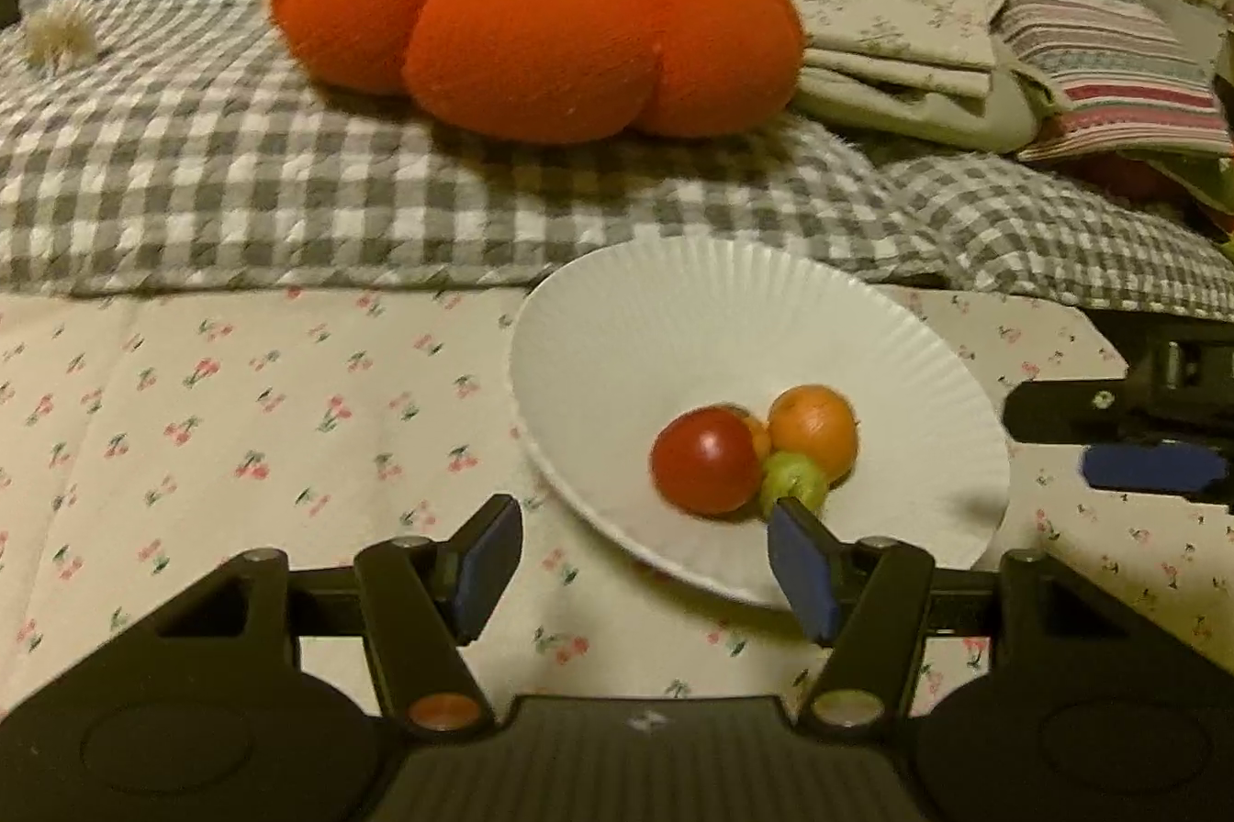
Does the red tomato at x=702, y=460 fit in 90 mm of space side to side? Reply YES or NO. YES
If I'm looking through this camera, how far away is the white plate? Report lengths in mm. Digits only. 315
